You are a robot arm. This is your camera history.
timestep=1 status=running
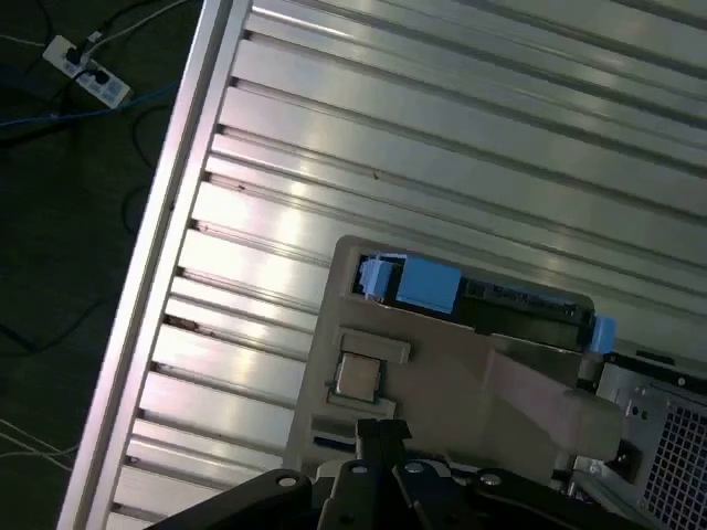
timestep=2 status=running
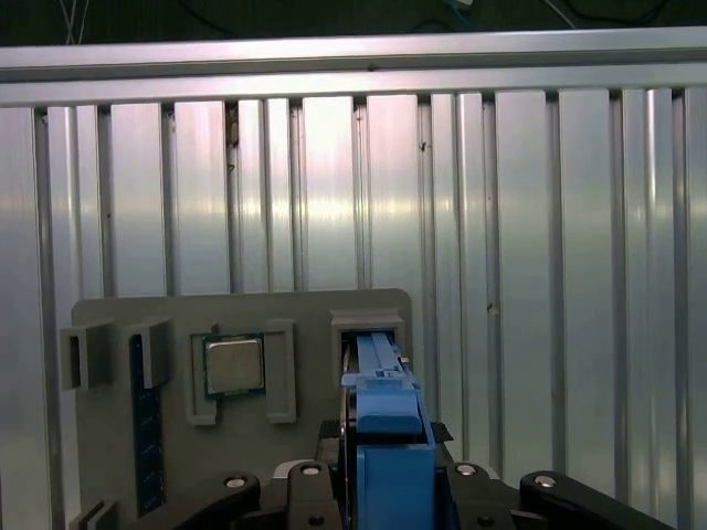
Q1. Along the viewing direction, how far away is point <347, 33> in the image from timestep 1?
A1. 355 millimeters

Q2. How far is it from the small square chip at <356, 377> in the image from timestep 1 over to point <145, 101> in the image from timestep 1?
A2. 1128 millimeters

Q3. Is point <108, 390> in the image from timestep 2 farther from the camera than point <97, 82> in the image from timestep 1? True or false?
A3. false

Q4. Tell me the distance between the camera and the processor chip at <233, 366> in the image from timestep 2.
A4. 256 millimeters

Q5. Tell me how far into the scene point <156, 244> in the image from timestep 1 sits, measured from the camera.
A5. 350 millimeters

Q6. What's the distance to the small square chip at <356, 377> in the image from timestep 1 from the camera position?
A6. 340 millimeters

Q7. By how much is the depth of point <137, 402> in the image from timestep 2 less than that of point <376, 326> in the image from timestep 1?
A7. 104 millimeters

